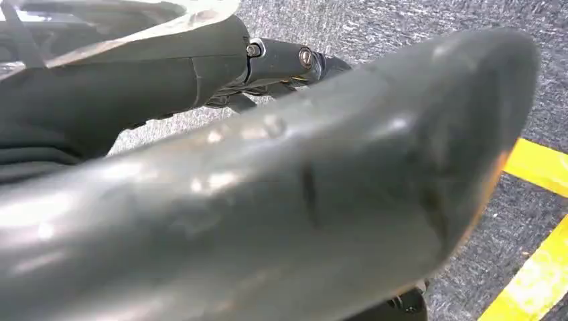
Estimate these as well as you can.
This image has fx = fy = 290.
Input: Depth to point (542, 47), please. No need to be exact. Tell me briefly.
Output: Around 44 cm.
